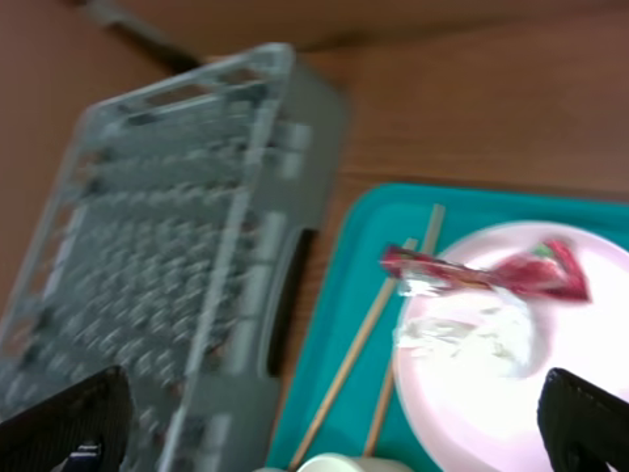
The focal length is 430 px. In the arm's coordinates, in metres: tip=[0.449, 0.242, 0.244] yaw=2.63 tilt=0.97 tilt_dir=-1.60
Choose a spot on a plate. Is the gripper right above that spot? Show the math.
Plate: at (621, 340)
Spot straight below the gripper: (540, 403)
Gap right in the picture ~ 0.053 m
Gap up in the picture ~ 0.034 m
Picture right, in the arm's axes = (cos(yaw), sin(yaw)) = (cos(2.63), sin(2.63)) = (-0.872, 0.490)
Picture up, in the arm's axes = (-sin(yaw), cos(yaw)) = (-0.490, -0.872)
Move = gap right * picture right + gap up * picture up = 0.053 * (-0.872, 0.490) + 0.034 * (-0.490, -0.872) = (-0.063, -0.004) m
Target = tip + move = (0.449, 0.242) + (-0.063, -0.004) = (0.386, 0.238) m
Length of the move = sqrt((-0.063)**2 + (-0.004)**2) = 0.063 m
Lined up (within 0.02 m)? 0.063 >= 0.02, so no
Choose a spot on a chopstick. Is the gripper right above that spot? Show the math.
Chopstick: at (435, 222)
Spot straight below the gripper: (540, 403)
Gap right in the picture ~ -0.061 m
Gap up in the picture ~ 0.145 m
Picture right, in the arm's axes = (cos(yaw), sin(yaw)) = (cos(2.63), sin(2.63)) = (-0.872, 0.490)
Picture up, in the arm's axes = (-sin(yaw), cos(yaw)) = (-0.490, -0.872)
Move = gap right * picture right + gap up * picture up = -0.061 * (-0.872, 0.490) + 0.145 * (-0.490, -0.872) = (-0.018, -0.156) m
Target = tip + move = (0.449, 0.242) + (-0.018, -0.156) = (0.431, 0.086) m
Length of the move = sqrt((-0.018)**2 + (-0.156)**2) = 0.157 m
Lined up (within 0.02 m)? 0.157 >= 0.02, so no
